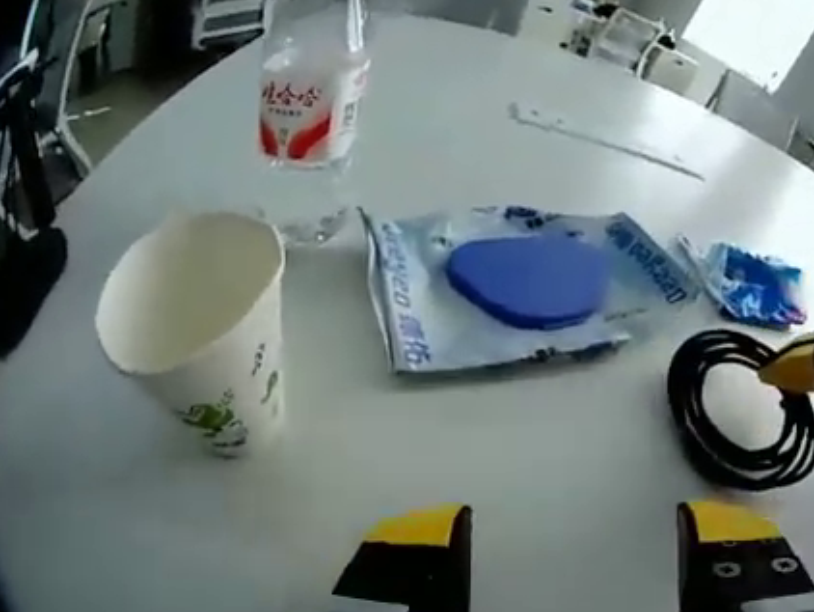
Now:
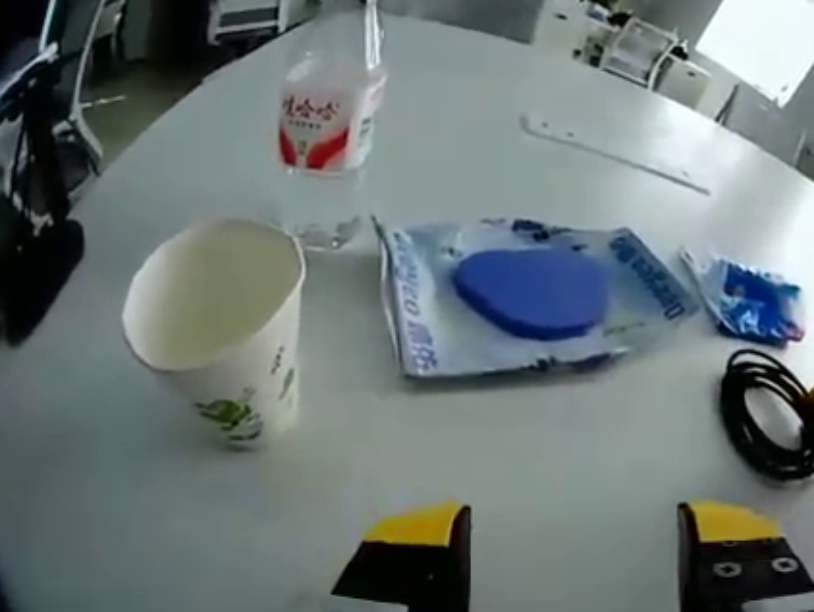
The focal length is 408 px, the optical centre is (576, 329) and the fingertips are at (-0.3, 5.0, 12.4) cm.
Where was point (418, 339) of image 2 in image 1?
[409, 332]
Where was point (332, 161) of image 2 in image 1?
[314, 149]
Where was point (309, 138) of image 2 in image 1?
[290, 126]
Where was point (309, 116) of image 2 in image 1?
[290, 103]
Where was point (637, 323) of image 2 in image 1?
[637, 309]
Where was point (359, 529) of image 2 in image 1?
[358, 531]
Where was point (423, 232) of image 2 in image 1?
[413, 224]
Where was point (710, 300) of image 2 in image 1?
[711, 284]
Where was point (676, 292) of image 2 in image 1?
[676, 276]
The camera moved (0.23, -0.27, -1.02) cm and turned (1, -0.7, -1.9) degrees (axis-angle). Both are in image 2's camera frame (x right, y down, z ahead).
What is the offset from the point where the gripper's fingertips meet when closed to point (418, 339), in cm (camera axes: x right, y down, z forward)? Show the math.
In image 1: (409, 332)
Lens distortion: small
With the camera's turn undone = (409, 332) rotated by (-1, 0.7, 1.9) degrees = (415, 334)
Parallax in y = 334 - 339 = -5 px, too small to triangulate
Depth ~ 19.7 cm
Right of the camera ~ -8.0 cm
Down from the camera ~ 0.5 cm
Offset = (right, down, depth) - fingertips = (-8.0, 0.5, 19.7) - (-0.3, 5.0, 12.4) = (-7.7, -4.5, 7.3) cm
If I closed now, would that point be between the fingertips? no
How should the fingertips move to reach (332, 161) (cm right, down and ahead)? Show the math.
In image 1: (314, 149)
Lens distortion: too large to triangulate
Depth ~ 16.8 cm
Right of the camera ~ -12.4 cm
Down from the camera ~ -8.5 cm
Offset = (right, down, depth) - fingertips = (-12.4, -8.5, 16.8) - (-0.3, 5.0, 12.4) = (-12.1, -13.5, 4.4) cm
If I closed now, would that point be between the fingertips? no
